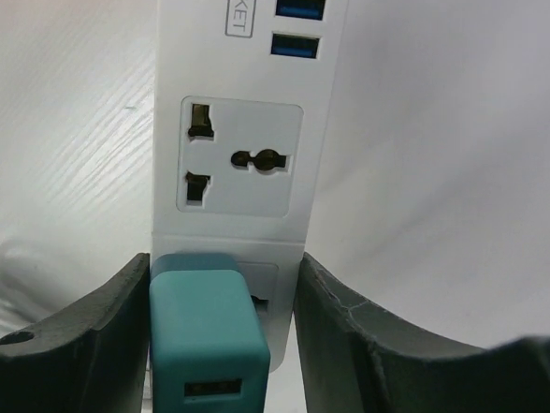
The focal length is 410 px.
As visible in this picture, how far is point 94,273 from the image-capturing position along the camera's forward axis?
0.909 feet

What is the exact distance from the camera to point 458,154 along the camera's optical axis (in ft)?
0.83

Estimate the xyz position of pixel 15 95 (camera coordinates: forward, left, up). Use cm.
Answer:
(26.0, 17.9, 7.7)

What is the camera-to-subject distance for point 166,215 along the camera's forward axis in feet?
0.39

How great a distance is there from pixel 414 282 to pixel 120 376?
21.3 cm

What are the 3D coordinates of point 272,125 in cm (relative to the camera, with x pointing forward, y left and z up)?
(11.6, 0.1, 2.3)

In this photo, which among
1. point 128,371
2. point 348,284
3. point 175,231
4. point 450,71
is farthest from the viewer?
point 348,284

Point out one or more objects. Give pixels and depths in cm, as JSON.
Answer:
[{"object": "white power strip", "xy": [240, 128], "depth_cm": 11.4}, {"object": "teal plug", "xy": [208, 335], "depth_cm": 9.4}]

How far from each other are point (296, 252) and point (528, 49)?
20.1 centimetres

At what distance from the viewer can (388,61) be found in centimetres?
24.6

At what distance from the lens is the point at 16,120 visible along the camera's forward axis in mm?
262

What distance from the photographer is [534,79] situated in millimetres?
244

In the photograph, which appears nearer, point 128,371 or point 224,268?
point 128,371

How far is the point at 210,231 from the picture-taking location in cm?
12.3

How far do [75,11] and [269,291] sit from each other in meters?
0.23

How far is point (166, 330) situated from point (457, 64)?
227 mm

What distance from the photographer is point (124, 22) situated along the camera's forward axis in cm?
24.9

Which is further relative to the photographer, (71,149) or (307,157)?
(71,149)
